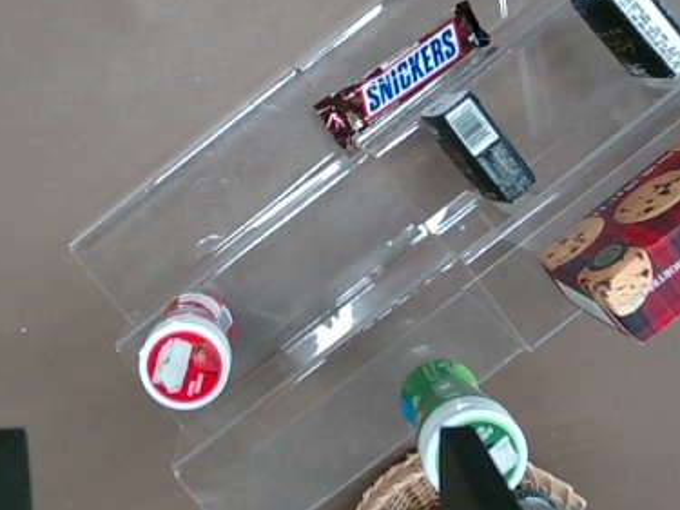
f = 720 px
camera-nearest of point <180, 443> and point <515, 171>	point <515, 171>
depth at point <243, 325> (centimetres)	60.0
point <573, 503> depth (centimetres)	61.0
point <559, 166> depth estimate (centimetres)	58.6
